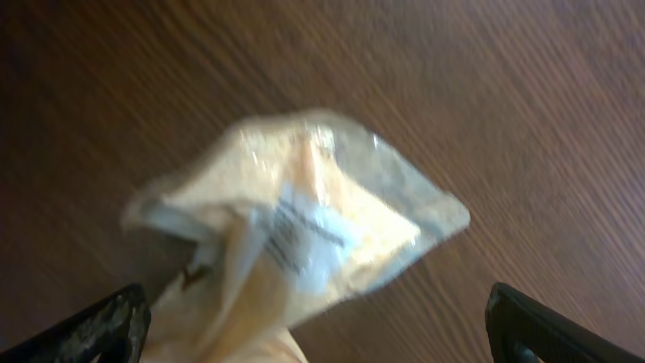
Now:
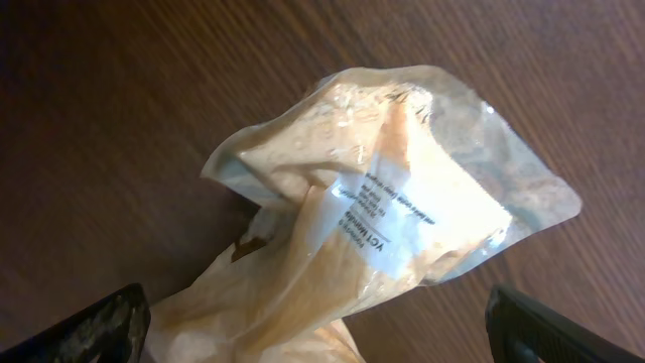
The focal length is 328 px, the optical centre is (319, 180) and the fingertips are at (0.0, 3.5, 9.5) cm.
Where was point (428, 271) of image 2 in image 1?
[350, 285]
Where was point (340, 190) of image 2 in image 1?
[257, 223]
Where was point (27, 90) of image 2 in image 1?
out of view
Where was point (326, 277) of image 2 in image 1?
[259, 299]
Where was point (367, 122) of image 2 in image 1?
[274, 163]
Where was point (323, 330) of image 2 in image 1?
[268, 345]
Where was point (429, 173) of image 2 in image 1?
[337, 201]
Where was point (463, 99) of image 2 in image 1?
[357, 136]
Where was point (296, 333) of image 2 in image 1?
[234, 351]
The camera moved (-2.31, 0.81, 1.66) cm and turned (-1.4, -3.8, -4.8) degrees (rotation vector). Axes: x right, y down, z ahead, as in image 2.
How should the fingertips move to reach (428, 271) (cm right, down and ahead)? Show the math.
Match in image 1: (350, 285)
Lens distortion: small
Corrected for the turn = (350, 285) rotated by (1.4, 3.8, 4.8) degrees = (363, 280)
Shift in x = 363 - 428 = -65 px
Pixels from centre = 363 - 319 = 44 px
Depth = (focal length × move right - pixels from centre × move ahead) / shift = (328 × (-2.31) - 44 × 1.66) / (-65) = (-757.68 - 73.04) / (-65) = -830.72 / (-65) = 12.8 cm
Right of the camera = (x - centre x) × depth / focal length = (428 - 319) × 12.8 / 328 = 4.3 cm
Down from the camera = (y - centre y) × depth / focal length = (271 - 180) × 12.8 / 328 = 3.6 cm
Offset = (right, down, depth) - fingertips = (4.3, 3.6, 12.8) - (0.0, 3.5, 9.5) = (4.3, 0.1, 3.3) cm
Would the fingertips close on that exact spot? no
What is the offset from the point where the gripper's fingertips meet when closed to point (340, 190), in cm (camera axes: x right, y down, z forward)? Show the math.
Match in image 1: (257, 223)
Lens distortion: small
Corrected for the turn = (257, 223) rotated by (1.4, 3.8, 4.8) degrees = (276, 210)
Shift in x = 276 - 340 = -64 px
Pixels from centre = 276 - 319 = -43 px
Depth = (focal length × move right - pixels from centre × move ahead) / shift = (328 × (-2.31) - (-43) × 1.66) / (-64) = (-757.68 - (-71.38)) / (-64) = -686.3 / (-64) = 10.7 cm
Right of the camera = (x - centre x) × depth / focal length = (340 - 319) × 10.7 / 328 = 0.7 cm
Down from the camera = (y - centre y) × depth / focal length = (190 - 180) × 10.7 / 328 = 0.3 cm
Offset = (right, down, depth) - fingertips = (0.7, 0.3, 10.7) - (0.0, 3.5, 9.5) = (0.7, -3.2, 1.2) cm
Would the fingertips close on that exact spot? no
